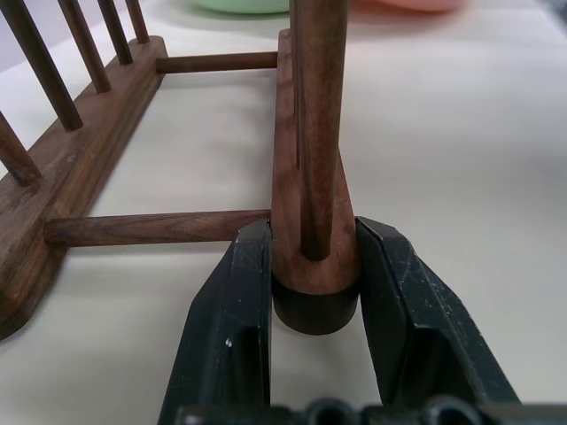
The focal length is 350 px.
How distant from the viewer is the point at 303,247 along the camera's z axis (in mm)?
86

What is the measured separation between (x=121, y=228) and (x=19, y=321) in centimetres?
4.6

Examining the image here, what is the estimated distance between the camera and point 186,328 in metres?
0.062

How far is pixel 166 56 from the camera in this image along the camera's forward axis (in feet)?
0.774

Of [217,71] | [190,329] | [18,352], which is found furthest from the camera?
[217,71]

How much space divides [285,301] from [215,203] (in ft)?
0.255

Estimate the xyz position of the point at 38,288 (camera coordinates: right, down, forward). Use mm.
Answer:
(-85, 26, 121)

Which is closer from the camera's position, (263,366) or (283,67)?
(263,366)

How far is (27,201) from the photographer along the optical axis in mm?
121

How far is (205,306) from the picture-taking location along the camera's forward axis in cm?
6.5

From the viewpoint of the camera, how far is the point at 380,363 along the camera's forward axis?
7.3 centimetres

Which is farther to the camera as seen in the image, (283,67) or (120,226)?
(283,67)

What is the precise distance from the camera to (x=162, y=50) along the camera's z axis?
233 millimetres

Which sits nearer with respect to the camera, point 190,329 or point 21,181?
point 190,329

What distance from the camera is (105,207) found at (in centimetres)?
15.7

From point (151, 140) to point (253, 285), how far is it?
153mm

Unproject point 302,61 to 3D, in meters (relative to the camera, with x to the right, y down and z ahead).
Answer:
(0.003, -0.026, 0.059)

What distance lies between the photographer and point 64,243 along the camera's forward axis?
0.372 ft

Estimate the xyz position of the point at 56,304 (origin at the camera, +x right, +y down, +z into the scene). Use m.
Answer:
(-0.079, 0.032, 0.121)

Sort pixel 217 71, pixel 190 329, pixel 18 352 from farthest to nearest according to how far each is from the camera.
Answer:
pixel 217 71
pixel 18 352
pixel 190 329

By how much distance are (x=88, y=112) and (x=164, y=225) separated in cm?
8.7

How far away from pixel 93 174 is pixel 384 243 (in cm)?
12.0
